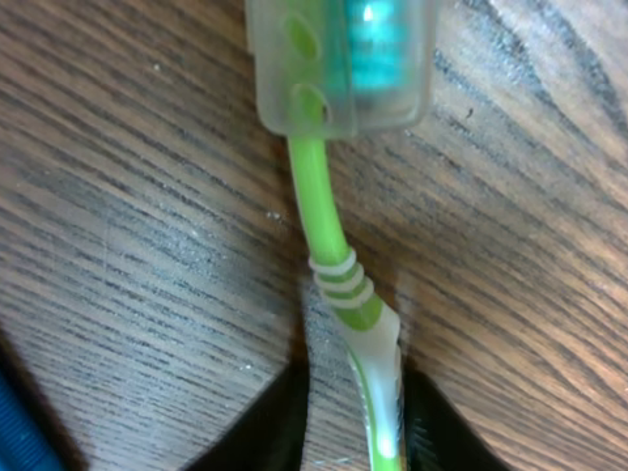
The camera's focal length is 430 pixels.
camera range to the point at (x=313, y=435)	10.4 cm
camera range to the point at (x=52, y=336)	9.4 cm
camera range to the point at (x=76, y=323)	9.2 cm
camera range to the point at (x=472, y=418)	10.0 cm
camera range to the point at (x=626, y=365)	9.0 cm
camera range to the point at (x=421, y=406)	7.2 cm
